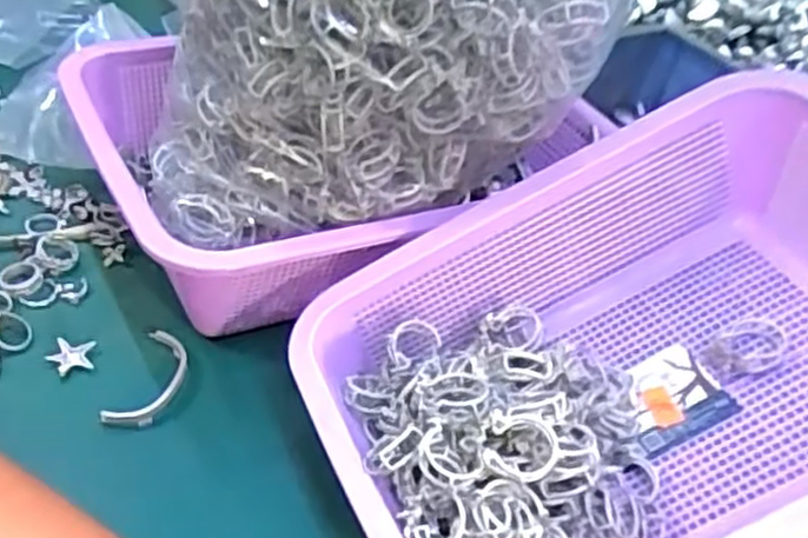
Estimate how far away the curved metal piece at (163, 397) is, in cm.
42.5
